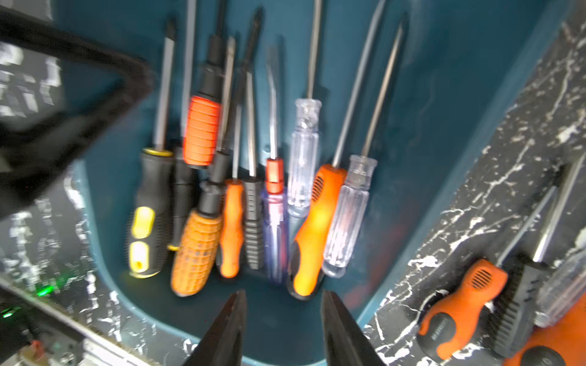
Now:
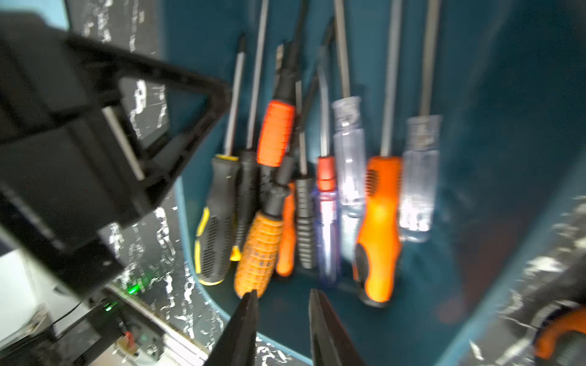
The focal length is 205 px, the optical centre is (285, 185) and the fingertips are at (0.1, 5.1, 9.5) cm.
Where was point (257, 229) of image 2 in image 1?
[192, 228]
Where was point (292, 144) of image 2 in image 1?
[228, 143]
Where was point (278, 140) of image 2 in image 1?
[204, 138]
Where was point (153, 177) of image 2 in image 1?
[26, 168]
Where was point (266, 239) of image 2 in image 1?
[200, 237]
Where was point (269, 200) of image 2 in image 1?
[204, 198]
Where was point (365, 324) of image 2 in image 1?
[290, 315]
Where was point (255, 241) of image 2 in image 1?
[189, 240]
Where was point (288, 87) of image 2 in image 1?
[212, 84]
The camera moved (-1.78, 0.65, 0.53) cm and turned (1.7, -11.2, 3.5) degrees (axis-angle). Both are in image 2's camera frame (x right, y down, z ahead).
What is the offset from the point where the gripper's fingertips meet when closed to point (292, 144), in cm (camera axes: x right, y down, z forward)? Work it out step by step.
Same point in image 1: (228, 143)
Lens distortion: small
Corrected for the turn = (228, 143) rotated by (-1.7, 11.2, -3.5) degrees = (267, 153)
Parallax in x = 267 - 292 = -25 px
Pixels from centre = 267 - 285 = -18 px
Depth = (focal length * move right - pixels from centre * move ahead) / parallax = (205 * (-1.78) - (-18) * 0.53) / (-25) = (-364.9 - (-9.54)) / (-25) = -355.36 / (-25) = 14.2 cm
Right of the camera ~ 0.5 cm
Down from the camera ~ -2.6 cm
From the fingertips = (right, down, depth) - fingertips = (0.5, -2.6, 14.2) - (0.1, 5.1, 9.5) = (0.4, -7.7, 4.7) cm
Would the fingertips close on that exact spot? no
